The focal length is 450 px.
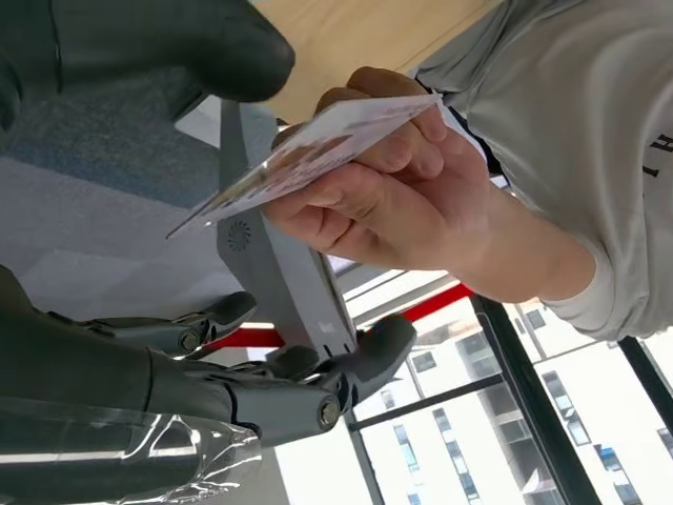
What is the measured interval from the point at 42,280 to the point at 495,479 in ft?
10.057

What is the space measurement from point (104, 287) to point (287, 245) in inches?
59.26

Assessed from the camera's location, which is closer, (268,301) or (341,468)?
(268,301)

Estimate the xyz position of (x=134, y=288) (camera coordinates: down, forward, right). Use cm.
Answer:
(20.7, 248.0, -115.6)

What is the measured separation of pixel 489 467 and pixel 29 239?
312.5cm

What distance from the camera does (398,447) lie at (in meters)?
3.532

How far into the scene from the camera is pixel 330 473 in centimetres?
319.5

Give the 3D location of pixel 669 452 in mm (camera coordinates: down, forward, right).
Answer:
(1138, 2726, 1875)

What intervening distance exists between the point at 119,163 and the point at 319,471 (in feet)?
8.113

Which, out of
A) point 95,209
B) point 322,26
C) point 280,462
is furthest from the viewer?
point 280,462

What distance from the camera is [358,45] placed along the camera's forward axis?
1.640 ft

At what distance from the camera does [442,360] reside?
3570 millimetres

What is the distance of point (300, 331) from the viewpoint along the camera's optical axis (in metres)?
1.165

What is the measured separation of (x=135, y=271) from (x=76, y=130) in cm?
107.3

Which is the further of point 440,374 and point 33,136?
point 440,374

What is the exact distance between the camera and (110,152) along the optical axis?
1.517m

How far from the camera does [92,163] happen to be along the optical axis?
5.028ft

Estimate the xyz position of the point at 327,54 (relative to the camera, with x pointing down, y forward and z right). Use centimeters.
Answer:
(-21.5, 49.4, -1.1)

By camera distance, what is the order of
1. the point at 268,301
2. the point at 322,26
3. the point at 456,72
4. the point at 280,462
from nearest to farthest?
the point at 322,26, the point at 456,72, the point at 268,301, the point at 280,462

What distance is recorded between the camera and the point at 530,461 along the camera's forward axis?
10.107 ft

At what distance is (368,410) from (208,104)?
2.982 meters

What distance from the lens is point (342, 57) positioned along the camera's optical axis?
0.506 meters
